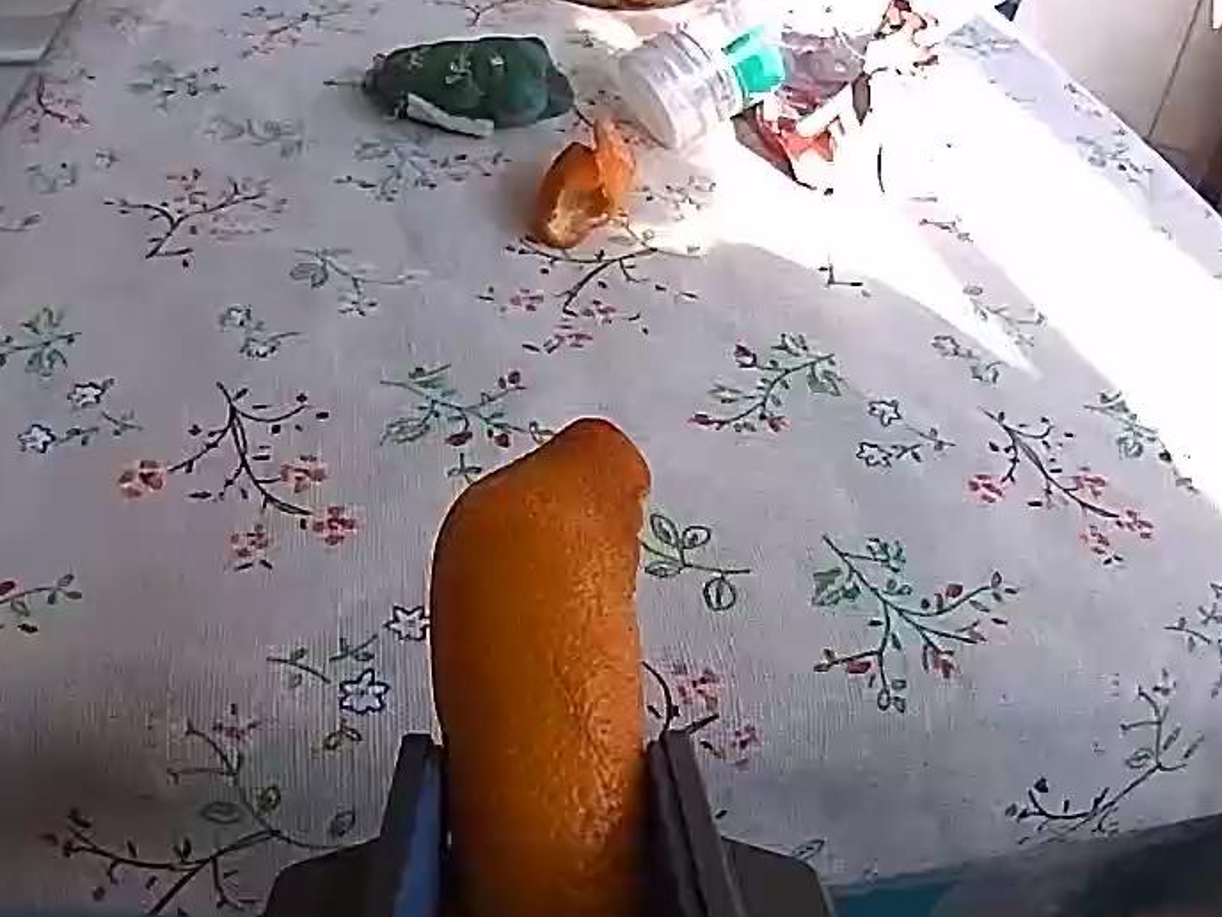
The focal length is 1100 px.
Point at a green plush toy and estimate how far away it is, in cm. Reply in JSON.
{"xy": [471, 87], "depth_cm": 34.7}
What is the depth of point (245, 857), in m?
0.193
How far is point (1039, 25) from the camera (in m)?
1.289
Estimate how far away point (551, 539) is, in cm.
12.7
